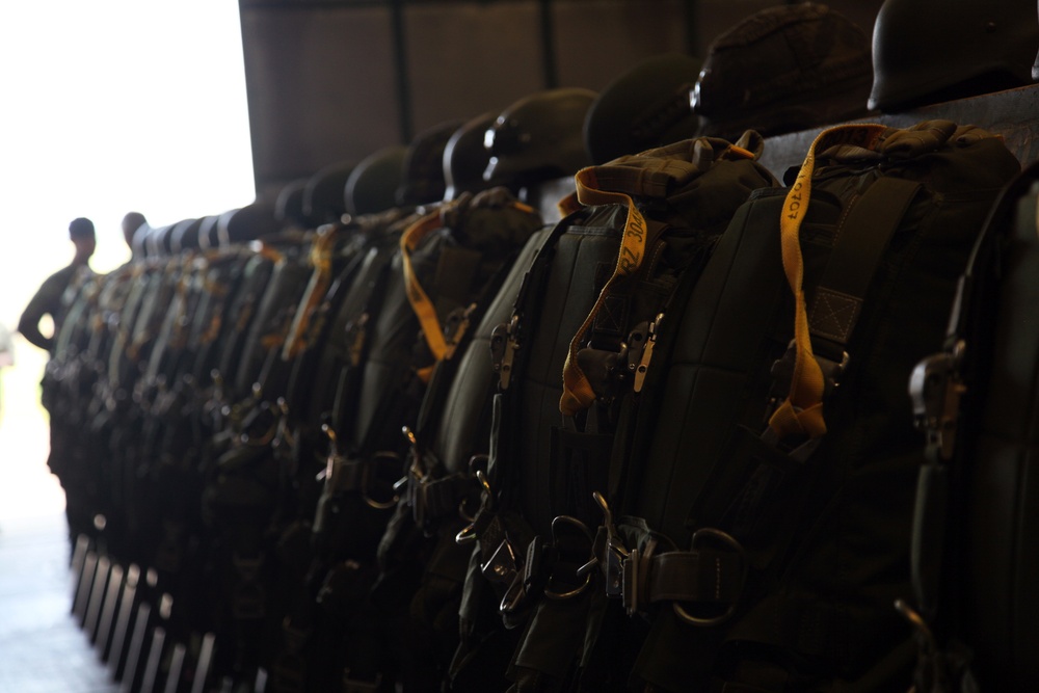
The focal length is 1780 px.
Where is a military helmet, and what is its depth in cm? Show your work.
Position in the image: (538, 138)
Edges: (484, 179), (595, 95)
Size in the image = sqrt((595 - 484)^2 + (179 - 95)^2) = 139 px
Physical size: about 24.3 cm
Distance = focal length * physical size / size in the image = 1780 * 24.3 / 139 = 311.2 cm
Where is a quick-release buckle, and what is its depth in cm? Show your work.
Position in the image: (938, 399)
Edges: (935, 457), (941, 352)
Size in the image = sqrt((941 - 935)^2 + (457 - 352)^2) = 105 px
Physical size: about 8.7 cm
Distance = focal length * physical size / size in the image = 1780 * 8.7 / 105 = 147.5 cm
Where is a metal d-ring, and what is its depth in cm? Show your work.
Position in the image: (742, 578)
Edges: (700, 627), (724, 532)
Size in the image = sqrt((724 - 700)^2 + (627 - 532)^2) = 98 px
Physical size: about 9.2 cm
Distance = focal length * physical size / size in the image = 1780 * 9.2 / 98 = 167.1 cm
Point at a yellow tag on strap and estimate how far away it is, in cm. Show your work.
Position in the image: (806, 365)
Edges: (791, 433), (825, 131)
Size in the image = sqrt((825 - 791)^2 + (433 - 131)^2) = 304 px
Physical size: about 28.3 cm
Distance = focal length * physical size / size in the image = 1780 * 28.3 / 304 = 165.7 cm
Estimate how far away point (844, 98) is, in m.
2.425
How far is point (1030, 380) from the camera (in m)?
1.464
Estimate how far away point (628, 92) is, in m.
2.746
